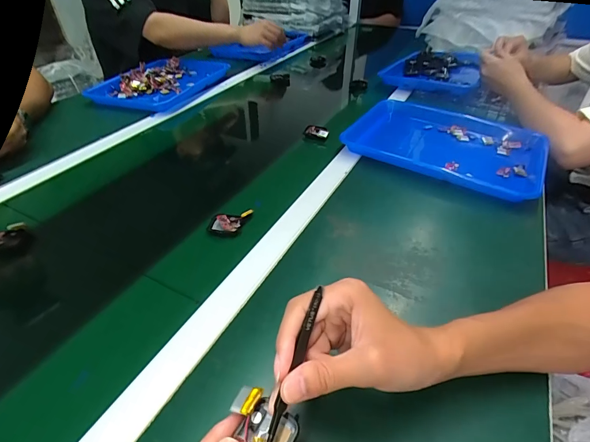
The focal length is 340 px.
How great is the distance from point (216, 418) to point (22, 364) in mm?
1010

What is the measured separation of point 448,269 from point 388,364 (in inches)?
9.40

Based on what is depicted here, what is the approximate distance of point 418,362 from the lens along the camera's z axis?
0.237m

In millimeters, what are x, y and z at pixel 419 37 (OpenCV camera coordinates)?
(424, -625, 1158)

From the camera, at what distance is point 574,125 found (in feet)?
2.022

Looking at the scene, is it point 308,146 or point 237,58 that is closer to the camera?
point 308,146

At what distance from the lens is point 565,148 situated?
60.0cm

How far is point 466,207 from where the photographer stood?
1.715 feet

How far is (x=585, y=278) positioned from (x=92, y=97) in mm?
1311

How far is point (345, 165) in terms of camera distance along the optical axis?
606 mm

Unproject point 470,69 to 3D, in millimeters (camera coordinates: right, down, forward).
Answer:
(503, -435, 978)

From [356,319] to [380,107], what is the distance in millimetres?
603

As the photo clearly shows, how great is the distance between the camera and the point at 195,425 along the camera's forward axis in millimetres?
287

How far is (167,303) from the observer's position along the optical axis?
0.390 meters

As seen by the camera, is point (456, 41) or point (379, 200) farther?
point (456, 41)

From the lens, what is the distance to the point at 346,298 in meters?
0.252

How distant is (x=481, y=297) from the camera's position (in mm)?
399

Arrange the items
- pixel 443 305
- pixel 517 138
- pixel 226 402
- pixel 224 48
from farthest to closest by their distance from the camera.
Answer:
1. pixel 224 48
2. pixel 517 138
3. pixel 443 305
4. pixel 226 402

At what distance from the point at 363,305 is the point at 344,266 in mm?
172

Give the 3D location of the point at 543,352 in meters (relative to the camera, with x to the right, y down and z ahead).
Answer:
(0.213, 0.113, 0.293)

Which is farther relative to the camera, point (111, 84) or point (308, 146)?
point (111, 84)

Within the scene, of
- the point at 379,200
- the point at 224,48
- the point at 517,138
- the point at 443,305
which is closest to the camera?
the point at 443,305

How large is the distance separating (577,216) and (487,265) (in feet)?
1.663
